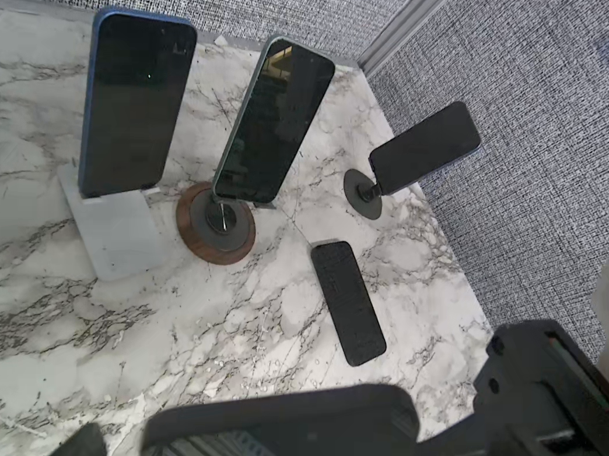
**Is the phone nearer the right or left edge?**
left

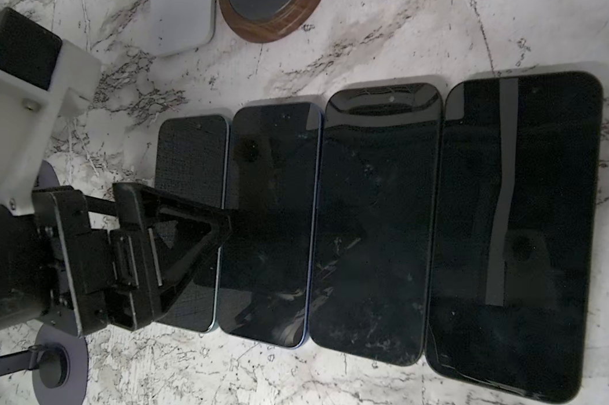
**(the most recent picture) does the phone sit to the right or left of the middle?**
right

